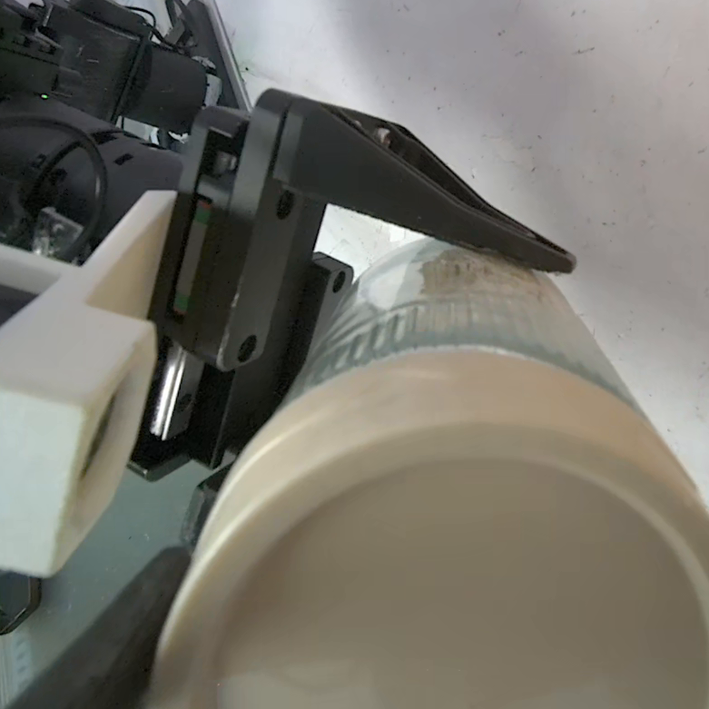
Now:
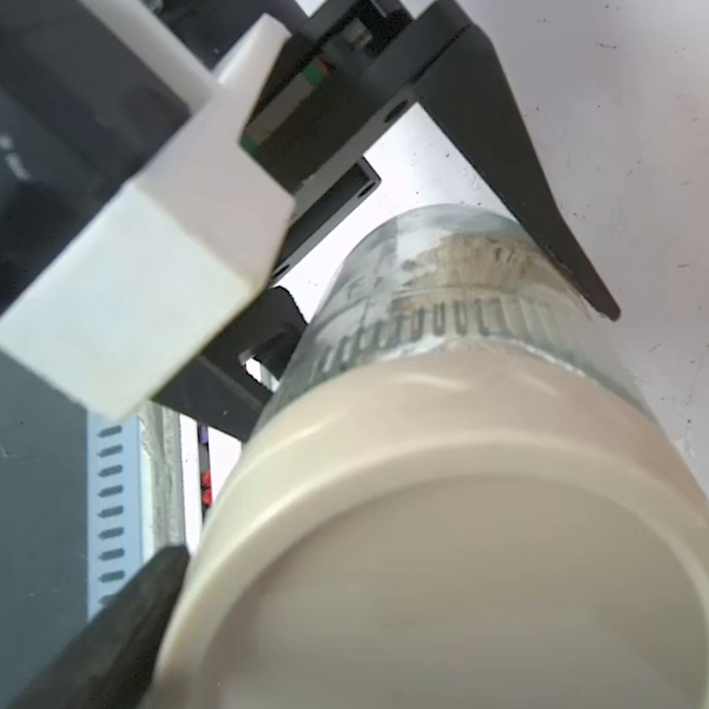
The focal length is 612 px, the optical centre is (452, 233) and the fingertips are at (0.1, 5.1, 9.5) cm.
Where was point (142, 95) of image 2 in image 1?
out of view
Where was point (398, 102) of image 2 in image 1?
[280, 200]
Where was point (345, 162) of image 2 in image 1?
[277, 266]
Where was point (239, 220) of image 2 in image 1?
[77, 360]
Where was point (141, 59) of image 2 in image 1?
out of view
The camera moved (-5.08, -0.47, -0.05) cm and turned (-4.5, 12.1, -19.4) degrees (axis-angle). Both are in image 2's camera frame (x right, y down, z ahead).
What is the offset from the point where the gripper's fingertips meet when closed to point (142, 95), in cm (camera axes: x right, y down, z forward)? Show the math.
In image 1: out of view, so can't triangulate
Estimated depth ≈ 8.3 cm
Right of the camera ≈ -4.2 cm
Down from the camera ≈ -1.7 cm
Offset = (right, down, depth) − fingertips = (-4.2, -1.7, 8.3) − (0.1, 5.1, 9.5) = (-4.3, -6.8, -1.2) cm
Between the fingers? no
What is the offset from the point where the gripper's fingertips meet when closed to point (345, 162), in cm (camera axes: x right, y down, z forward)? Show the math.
In image 1: (277, 266)
Lens distortion: small
With the camera's turn undone = (277, 266) rotated by (4.5, -12.1, 19.4) degrees = (135, 131)
Disparity in x = 135 − 345 = -210 px
Pixels from centre = 135 − 452 = -317 px
Depth = (focal length × move right − pixels from centre × move ahead) / disparity = (612 × (-5.08) − (-317) × (-0.05)) / (-210) = (-3108.96 − 15.85) / (-210) = -3124.81 / (-210) = 14.9 cm
Right of the camera = (x − centre x) × depth / focal length = (345 − 452) × 14.9 / 612 = -2.6 cm
Down from the camera = (y − centre y) × depth / focal length = (162 − 233) × 14.9 / 612 = -1.7 cm
Offset = (right, down, depth) − fingertips = (-2.6, -1.7, 14.9) − (0.1, 5.1, 9.5) = (-2.7, -6.8, 5.4) cm
Between the fingers? no
